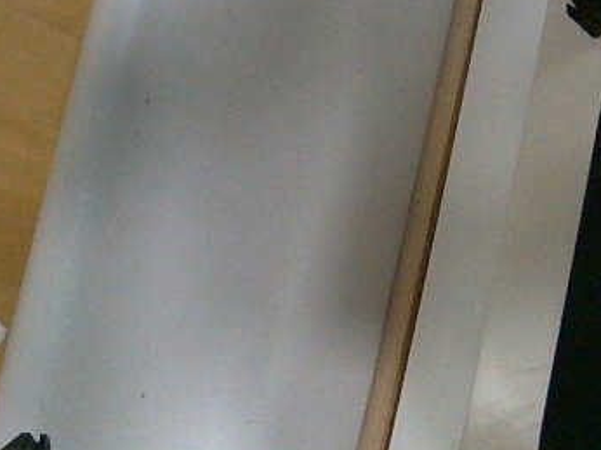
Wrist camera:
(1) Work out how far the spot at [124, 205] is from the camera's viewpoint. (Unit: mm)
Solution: 244
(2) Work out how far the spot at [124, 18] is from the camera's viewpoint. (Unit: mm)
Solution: 247
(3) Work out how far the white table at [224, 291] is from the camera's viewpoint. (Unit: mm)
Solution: 268
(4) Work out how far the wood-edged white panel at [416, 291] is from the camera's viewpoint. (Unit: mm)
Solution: 319
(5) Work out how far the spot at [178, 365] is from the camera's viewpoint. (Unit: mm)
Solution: 253
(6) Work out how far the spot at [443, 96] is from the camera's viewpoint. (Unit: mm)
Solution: 339
